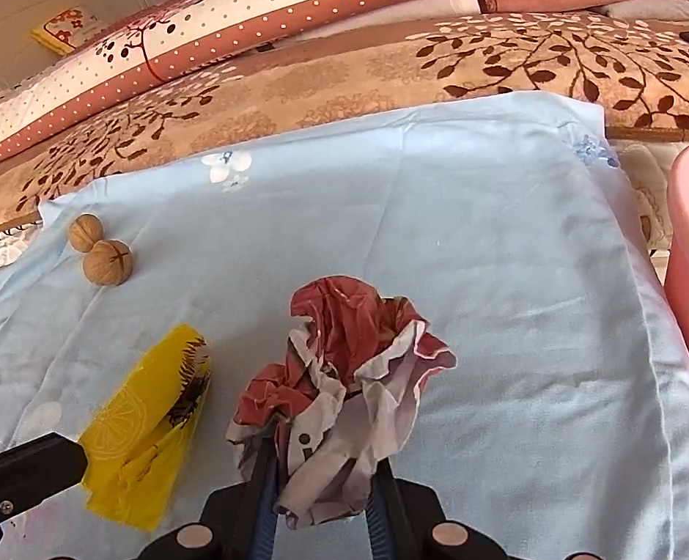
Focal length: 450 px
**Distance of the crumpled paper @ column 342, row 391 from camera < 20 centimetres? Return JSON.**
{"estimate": true}

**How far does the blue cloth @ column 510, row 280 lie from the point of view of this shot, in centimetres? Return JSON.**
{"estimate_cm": 21.5}

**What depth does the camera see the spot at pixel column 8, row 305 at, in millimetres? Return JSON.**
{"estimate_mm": 324}

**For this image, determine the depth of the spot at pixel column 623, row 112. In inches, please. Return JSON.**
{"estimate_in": 13.4}

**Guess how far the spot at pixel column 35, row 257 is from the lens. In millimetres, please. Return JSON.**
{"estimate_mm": 351}

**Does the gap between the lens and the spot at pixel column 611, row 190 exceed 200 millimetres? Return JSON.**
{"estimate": true}

